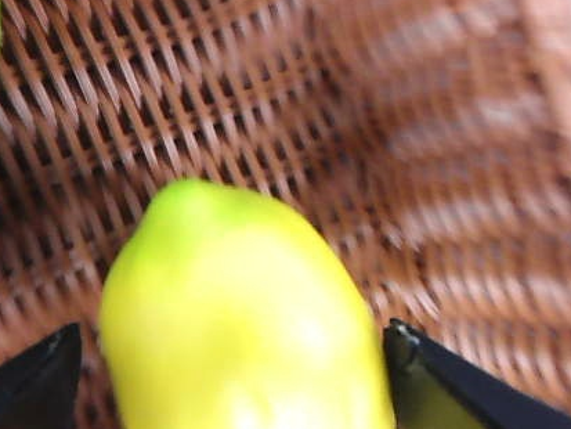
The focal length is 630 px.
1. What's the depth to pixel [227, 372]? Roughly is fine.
11 centimetres
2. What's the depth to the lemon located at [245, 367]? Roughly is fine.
11 centimetres
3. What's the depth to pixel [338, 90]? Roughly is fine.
17 centimetres
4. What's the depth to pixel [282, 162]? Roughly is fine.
17 centimetres
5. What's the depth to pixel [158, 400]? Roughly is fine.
11 centimetres
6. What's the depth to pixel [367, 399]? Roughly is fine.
12 centimetres
